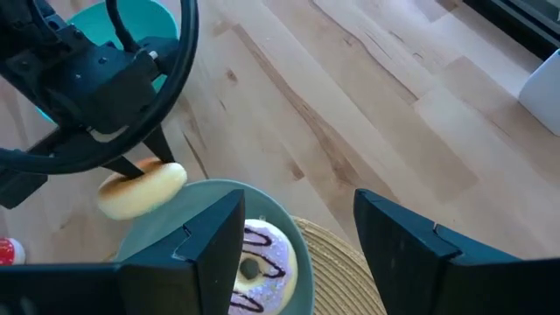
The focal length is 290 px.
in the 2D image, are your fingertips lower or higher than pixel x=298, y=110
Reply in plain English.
The fingertips are lower in the 2D image.

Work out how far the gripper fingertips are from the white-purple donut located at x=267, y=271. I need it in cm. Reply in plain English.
Straight-line range from the fingertips to the white-purple donut located at x=267, y=271: 14.2 cm.

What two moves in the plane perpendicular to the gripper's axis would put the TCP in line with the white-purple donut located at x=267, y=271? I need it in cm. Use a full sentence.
To center the white-purple donut located at x=267, y=271 on the tool axis, the gripper moves 2.0 cm left and 11.1 cm down.

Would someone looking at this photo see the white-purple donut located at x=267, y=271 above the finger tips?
No.

